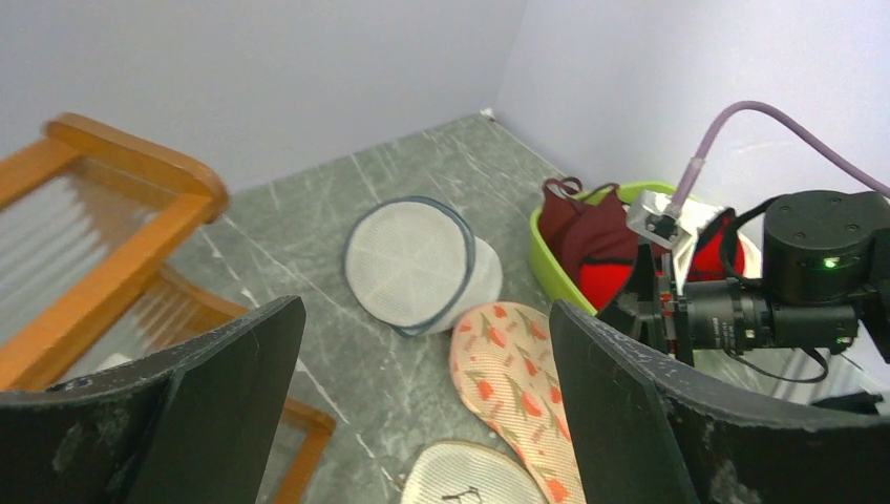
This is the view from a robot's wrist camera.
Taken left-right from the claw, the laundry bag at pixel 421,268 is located 25 mm to the left.
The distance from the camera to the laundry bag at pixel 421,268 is 570 mm.
